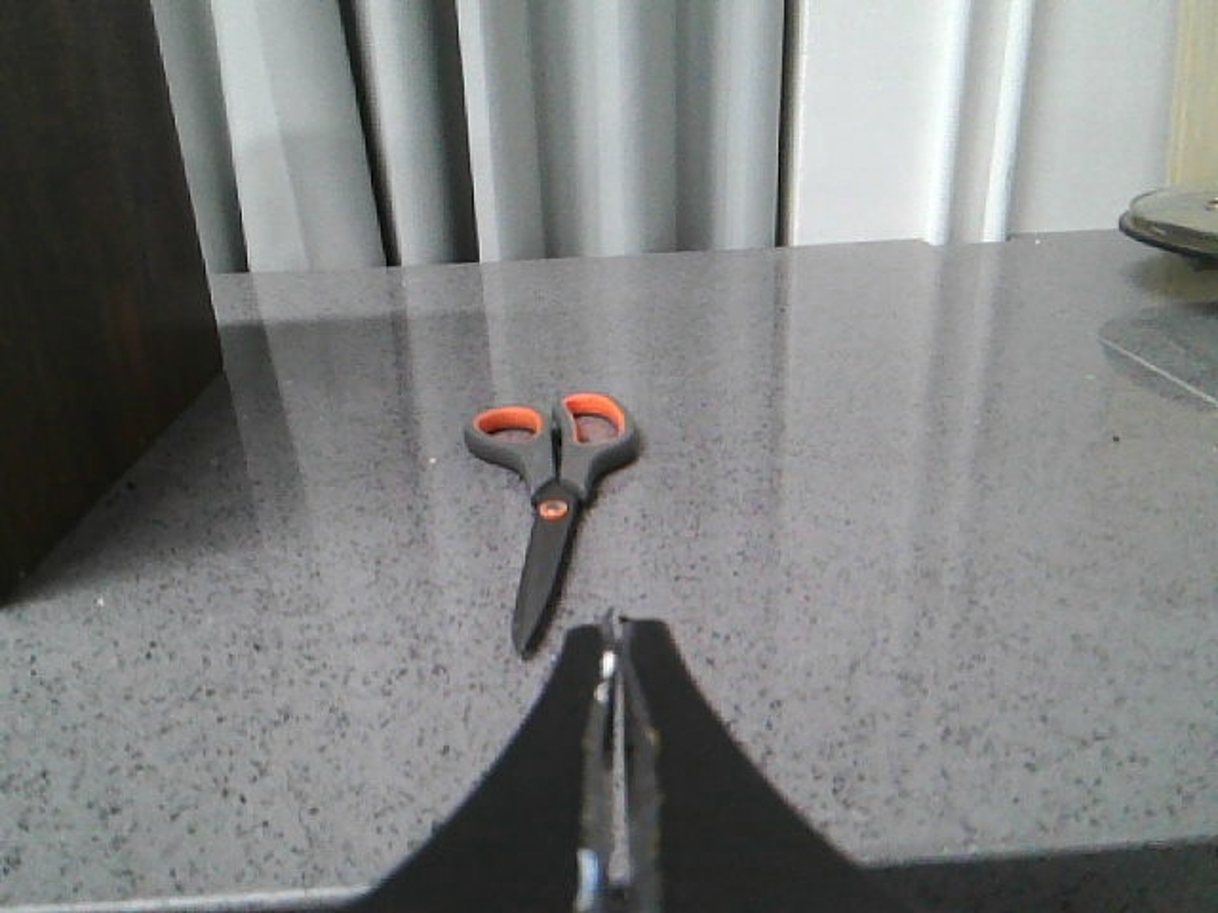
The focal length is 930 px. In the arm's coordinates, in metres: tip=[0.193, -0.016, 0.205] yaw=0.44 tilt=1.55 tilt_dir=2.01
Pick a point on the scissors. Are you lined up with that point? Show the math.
Scissors: at (564, 455)
Spot straight below the gripper: below the image
Offset right in the image ≈ -0.025 m
Offset up in the image ≈ 0.271 m
Image right, in the arm's axes = (cos(yaw), sin(yaw)) = (cos(0.44), sin(0.44)) = (0.905, 0.426)
Image up, in the arm's axes = (-sin(yaw), cos(yaw)) = (-0.426, 0.905)
Move = offset right × image right + offset up × image up = -0.025 × (0.905, 0.426) + 0.271 × (-0.426, 0.905) = (-0.138, 0.235) m
New position = tip + move = (0.193, -0.016) + (-0.138, 0.235) = (0.055, 0.219) m
Distance to move = √((-0.138)² + 0.235²) = 0.273 m
Lined up (within 0.02 m)? 0.273 ≥ 0.02, so no
